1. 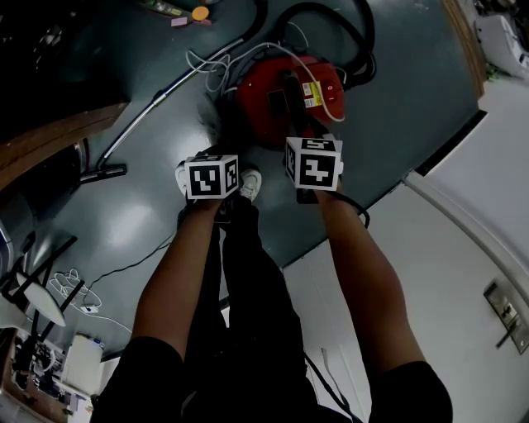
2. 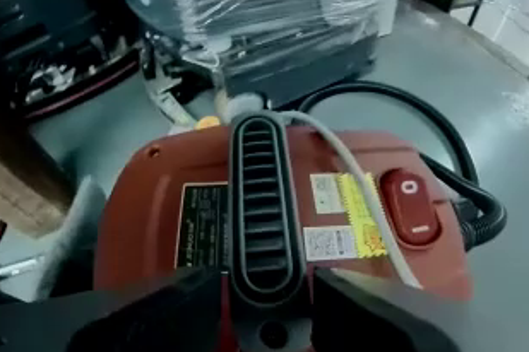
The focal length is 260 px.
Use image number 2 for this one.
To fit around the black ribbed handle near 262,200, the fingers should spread 30 mm.
